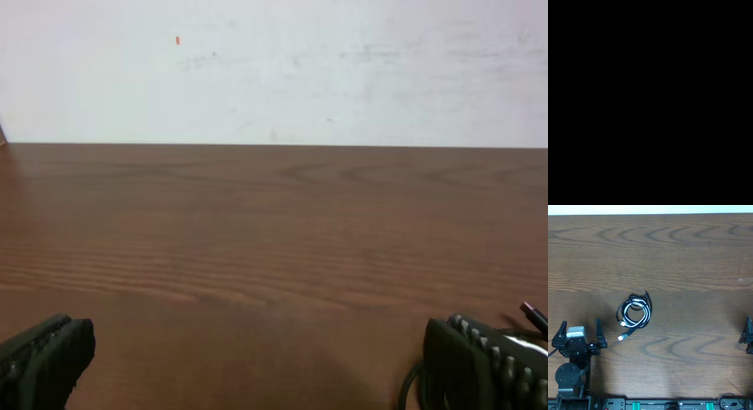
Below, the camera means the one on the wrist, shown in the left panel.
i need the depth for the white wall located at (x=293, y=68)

~55.1 cm

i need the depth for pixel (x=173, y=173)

~53.9 cm

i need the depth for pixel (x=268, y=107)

~58.4 cm

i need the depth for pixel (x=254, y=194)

~48.3 cm

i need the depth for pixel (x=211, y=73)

~56.3 cm

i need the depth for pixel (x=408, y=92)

~55.6 cm

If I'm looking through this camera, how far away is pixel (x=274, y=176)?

~52.2 cm

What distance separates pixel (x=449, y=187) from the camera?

~48.8 cm

